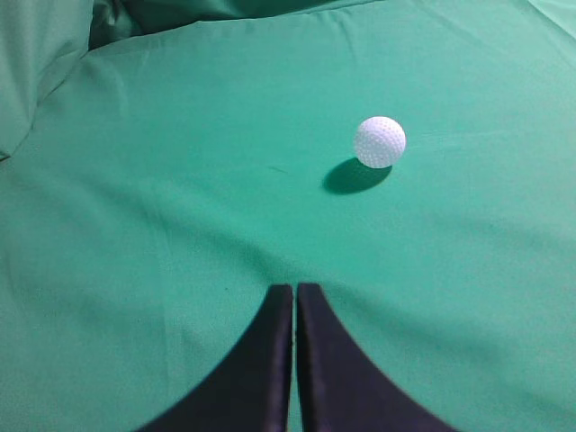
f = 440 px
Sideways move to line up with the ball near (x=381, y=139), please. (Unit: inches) Right: 2.5 in
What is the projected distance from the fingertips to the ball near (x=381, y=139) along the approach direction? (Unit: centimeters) 21.2 cm
